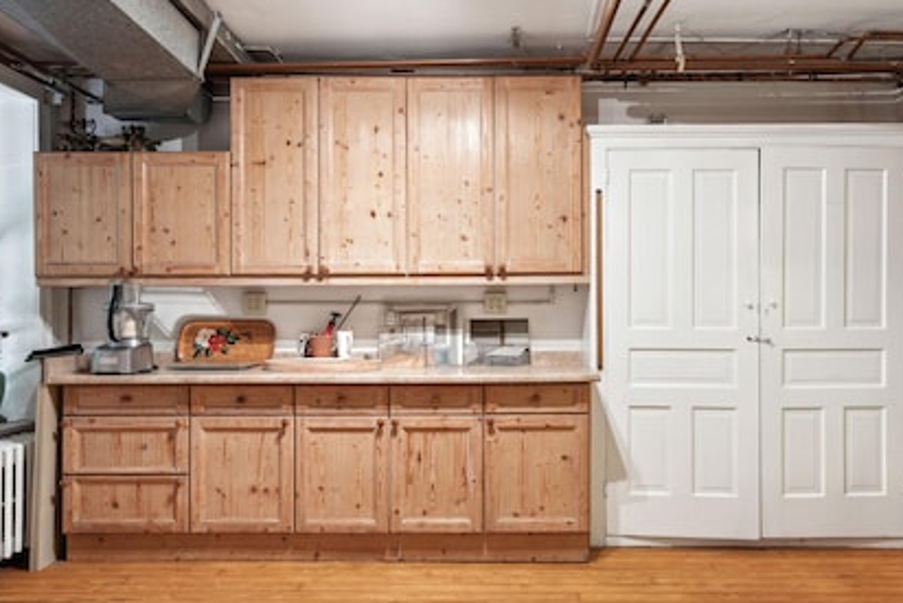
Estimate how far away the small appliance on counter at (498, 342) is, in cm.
401.2
